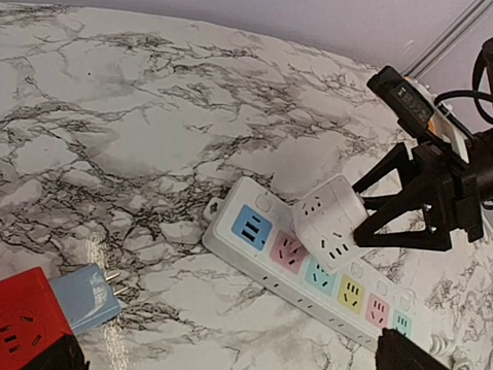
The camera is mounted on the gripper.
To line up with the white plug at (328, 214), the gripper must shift right.
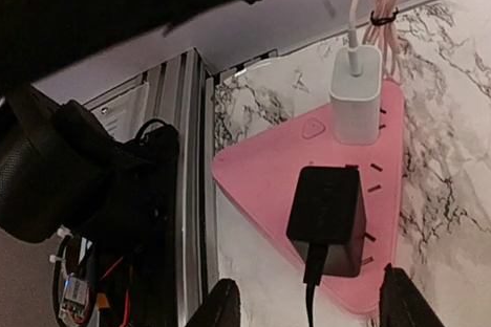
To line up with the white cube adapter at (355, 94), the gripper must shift right.
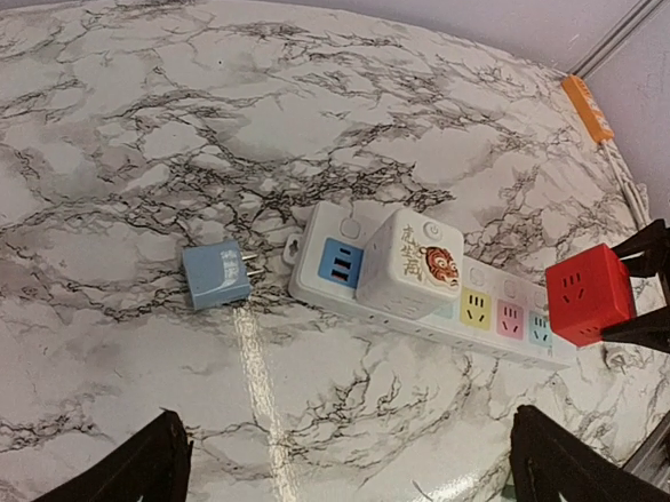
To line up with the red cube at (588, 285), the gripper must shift right.
